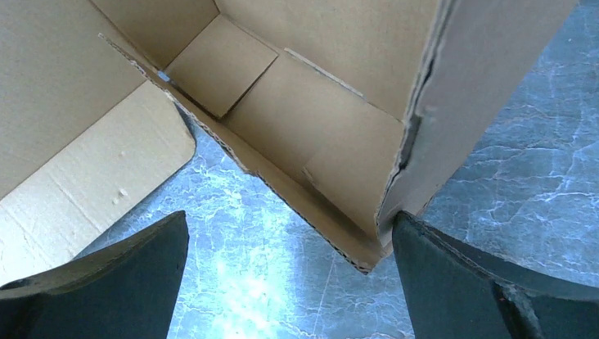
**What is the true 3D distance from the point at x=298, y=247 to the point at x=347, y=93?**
0.091 metres.

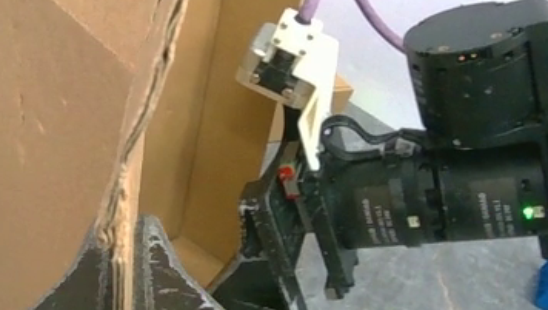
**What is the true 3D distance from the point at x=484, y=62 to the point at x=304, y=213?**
0.118 metres.

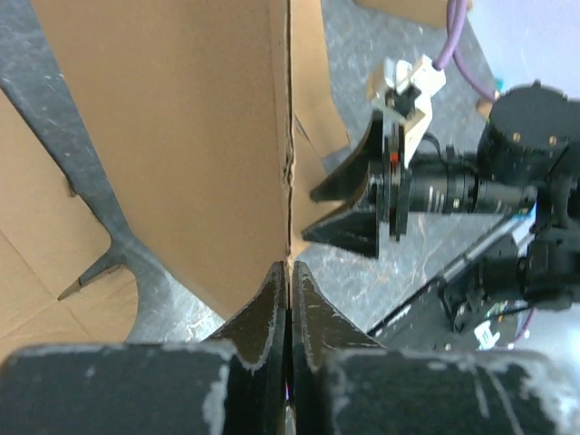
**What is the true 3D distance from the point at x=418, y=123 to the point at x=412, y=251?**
0.245 metres.

